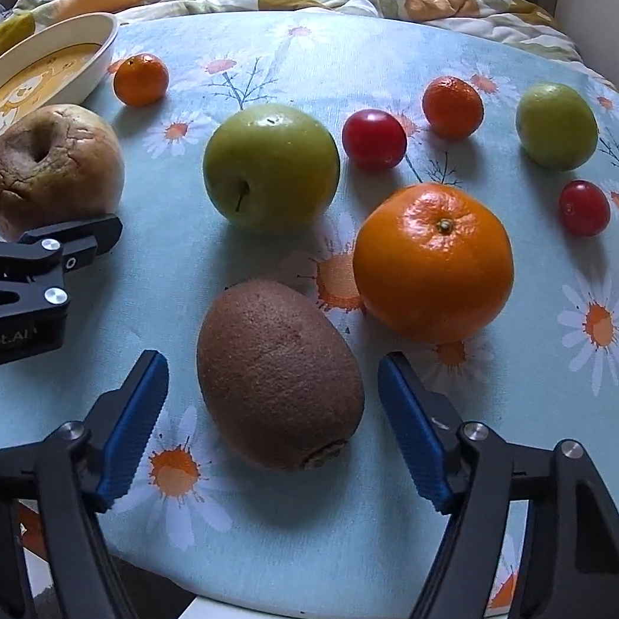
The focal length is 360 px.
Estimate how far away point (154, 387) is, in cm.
10.1
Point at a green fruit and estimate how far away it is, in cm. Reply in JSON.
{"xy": [270, 159], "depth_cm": 12.2}
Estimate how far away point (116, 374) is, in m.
0.14
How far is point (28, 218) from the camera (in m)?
0.12
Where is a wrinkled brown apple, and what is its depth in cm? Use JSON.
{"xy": [54, 166], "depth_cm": 12.3}
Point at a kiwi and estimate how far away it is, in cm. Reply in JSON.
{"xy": [277, 374], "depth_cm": 9.7}
